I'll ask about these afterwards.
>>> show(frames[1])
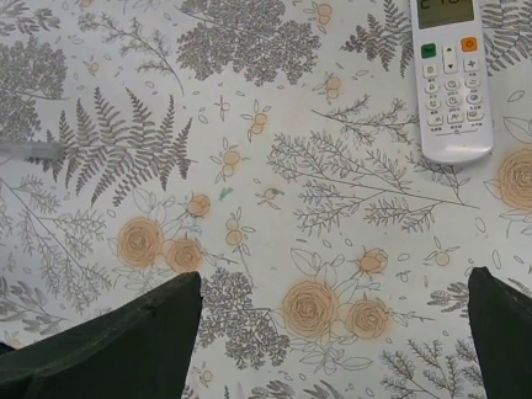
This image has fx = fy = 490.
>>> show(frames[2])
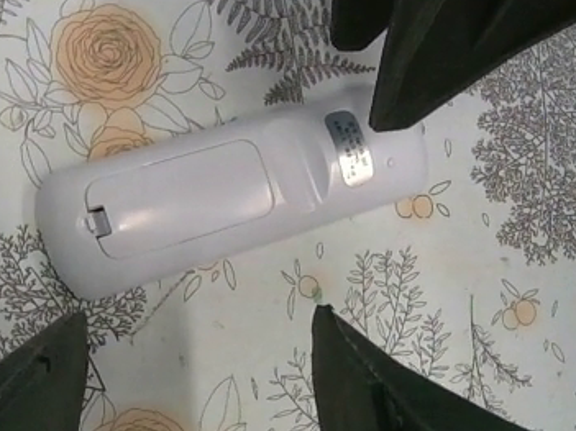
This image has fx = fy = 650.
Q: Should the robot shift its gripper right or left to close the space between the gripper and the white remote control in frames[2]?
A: left
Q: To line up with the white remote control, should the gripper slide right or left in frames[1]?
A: right
